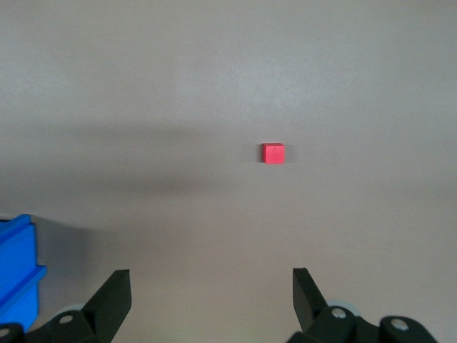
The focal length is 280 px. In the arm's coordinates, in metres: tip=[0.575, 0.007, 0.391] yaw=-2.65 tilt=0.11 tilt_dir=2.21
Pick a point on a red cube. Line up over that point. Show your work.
Red cube: pixel (273, 150)
Spot straight below the gripper: (219, 158)
Gap right in the image ≈ 0.102 m
Gap up in the image ≈ 0.019 m
Image right, in the arm's axes = (cos(yaw), sin(yaw)) = (cos(-2.65), sin(-2.65)) = (-0.882, -0.472)
Image up, in the arm's axes = (-sin(yaw), cos(yaw)) = (0.472, -0.882)
Move = gap right × image right + gap up × image up = 0.102 × (-0.882, -0.472) + 0.019 × (0.472, -0.882) = (-0.081, -0.065) m
Goal = tip + move = (0.575, 0.007) + (-0.081, -0.065) = (0.494, -0.058) m
Length of the move = √((-0.081)² + (-0.065)²) = 0.104 m
Lined up already (within 0.02 m)? 0.104 ≥ 0.02, so no
